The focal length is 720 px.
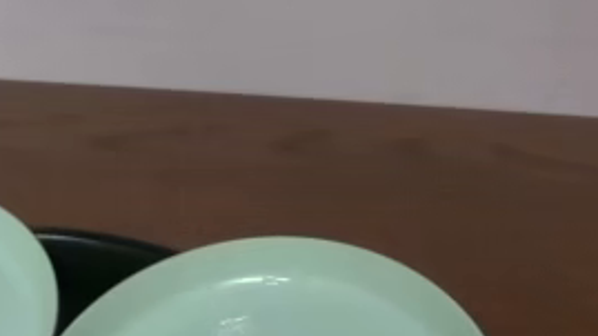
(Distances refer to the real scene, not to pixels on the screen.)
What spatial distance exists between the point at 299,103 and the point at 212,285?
304 millimetres

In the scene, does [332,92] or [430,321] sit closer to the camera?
[430,321]

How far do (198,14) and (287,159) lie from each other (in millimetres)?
151

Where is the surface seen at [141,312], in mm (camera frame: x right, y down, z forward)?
(-72, 65, 319)

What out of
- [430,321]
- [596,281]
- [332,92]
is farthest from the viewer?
[332,92]

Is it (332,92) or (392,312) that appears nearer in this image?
(392,312)

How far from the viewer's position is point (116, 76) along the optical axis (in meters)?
0.610

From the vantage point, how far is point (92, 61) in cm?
60.3

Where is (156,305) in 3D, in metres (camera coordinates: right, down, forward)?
(-0.065, 0.063, 0.323)

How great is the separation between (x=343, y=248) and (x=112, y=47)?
1.130 feet

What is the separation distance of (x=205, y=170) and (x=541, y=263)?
22.4cm

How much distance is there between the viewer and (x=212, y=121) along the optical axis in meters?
0.571

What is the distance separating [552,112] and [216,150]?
0.959ft

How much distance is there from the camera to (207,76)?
0.611 m

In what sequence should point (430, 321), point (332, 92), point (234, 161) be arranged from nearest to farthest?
point (430, 321) → point (234, 161) → point (332, 92)

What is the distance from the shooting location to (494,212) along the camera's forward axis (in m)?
0.487

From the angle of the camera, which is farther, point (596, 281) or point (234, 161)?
point (234, 161)

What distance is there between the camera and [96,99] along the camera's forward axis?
0.592 meters

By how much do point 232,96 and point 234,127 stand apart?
0.210 feet

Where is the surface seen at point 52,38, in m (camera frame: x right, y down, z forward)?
(-0.208, -0.108, 0.593)

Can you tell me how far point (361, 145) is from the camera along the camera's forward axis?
55.7 centimetres

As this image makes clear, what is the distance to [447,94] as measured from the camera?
62.1cm

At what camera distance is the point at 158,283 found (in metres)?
0.327
